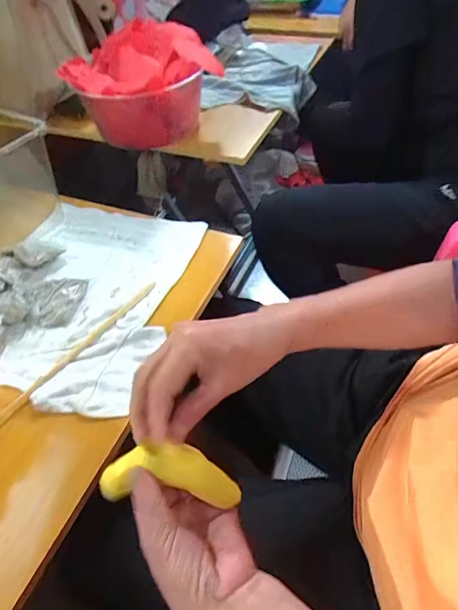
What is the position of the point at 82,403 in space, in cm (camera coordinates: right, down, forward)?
(-15.3, 10.2, 42.2)

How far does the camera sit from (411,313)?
371 mm

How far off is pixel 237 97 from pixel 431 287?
59.3 centimetres

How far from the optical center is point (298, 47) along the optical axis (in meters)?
0.963

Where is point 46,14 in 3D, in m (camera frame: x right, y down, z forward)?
(-0.306, -0.486, 0.676)

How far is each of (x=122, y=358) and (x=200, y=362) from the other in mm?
186

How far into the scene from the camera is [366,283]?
0.379m

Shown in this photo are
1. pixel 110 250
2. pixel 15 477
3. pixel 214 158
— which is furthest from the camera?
pixel 214 158

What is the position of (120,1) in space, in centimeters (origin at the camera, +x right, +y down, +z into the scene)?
(-31.2, -87.4, 116.4)

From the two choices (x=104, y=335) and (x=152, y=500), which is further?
(x=104, y=335)

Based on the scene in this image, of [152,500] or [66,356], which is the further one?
[66,356]

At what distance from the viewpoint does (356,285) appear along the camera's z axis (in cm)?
37.8

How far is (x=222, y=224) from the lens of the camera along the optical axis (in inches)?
59.65

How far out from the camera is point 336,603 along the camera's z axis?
38.3 cm

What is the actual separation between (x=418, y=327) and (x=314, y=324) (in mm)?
108

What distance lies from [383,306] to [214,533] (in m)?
0.237

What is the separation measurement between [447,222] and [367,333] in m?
0.474

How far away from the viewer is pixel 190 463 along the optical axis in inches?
12.43

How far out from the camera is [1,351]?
471 mm

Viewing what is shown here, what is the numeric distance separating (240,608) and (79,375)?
27.4cm

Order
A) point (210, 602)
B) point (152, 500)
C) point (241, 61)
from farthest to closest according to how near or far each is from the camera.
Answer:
1. point (241, 61)
2. point (152, 500)
3. point (210, 602)

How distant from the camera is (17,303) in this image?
0.493 metres
